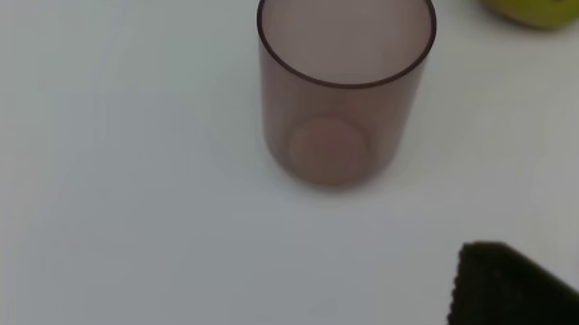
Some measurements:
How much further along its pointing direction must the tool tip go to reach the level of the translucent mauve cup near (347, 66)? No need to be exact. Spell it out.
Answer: Two hundred eleven millimetres.
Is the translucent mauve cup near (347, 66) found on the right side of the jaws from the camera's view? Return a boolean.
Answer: True
